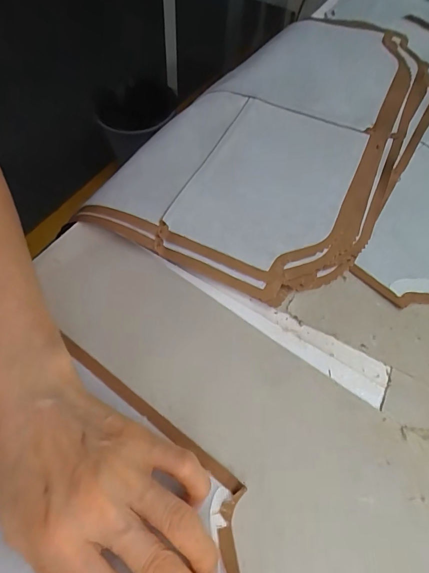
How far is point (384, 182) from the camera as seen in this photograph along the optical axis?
362mm

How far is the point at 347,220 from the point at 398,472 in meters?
0.20

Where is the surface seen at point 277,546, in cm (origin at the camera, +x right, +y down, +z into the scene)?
(3.6, 14.6, 21.1)

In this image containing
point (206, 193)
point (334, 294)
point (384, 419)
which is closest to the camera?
point (384, 419)

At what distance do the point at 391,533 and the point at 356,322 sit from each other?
135 mm

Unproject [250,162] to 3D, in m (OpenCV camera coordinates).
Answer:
(0.034, -0.115, 0.348)

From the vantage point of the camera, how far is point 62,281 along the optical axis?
0.960ft

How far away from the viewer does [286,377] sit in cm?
25.9

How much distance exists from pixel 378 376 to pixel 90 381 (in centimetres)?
19.8

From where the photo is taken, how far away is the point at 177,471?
194mm

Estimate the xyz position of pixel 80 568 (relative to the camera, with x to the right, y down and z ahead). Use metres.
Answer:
(-0.060, 0.126, 0.169)

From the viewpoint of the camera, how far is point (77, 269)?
0.979 feet

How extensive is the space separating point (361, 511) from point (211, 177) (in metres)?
0.28

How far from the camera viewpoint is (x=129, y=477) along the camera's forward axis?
187 millimetres

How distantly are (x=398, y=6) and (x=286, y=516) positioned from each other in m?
0.81

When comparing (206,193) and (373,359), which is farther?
(206,193)

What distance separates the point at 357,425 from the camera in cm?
24.7

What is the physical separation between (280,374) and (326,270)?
0.10 metres

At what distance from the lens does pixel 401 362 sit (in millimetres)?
272

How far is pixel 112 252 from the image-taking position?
0.31 m

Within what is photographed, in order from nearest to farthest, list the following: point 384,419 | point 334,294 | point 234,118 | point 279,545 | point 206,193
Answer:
point 279,545
point 384,419
point 334,294
point 206,193
point 234,118

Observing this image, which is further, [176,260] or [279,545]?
[176,260]

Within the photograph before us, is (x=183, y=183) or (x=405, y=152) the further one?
(x=405, y=152)
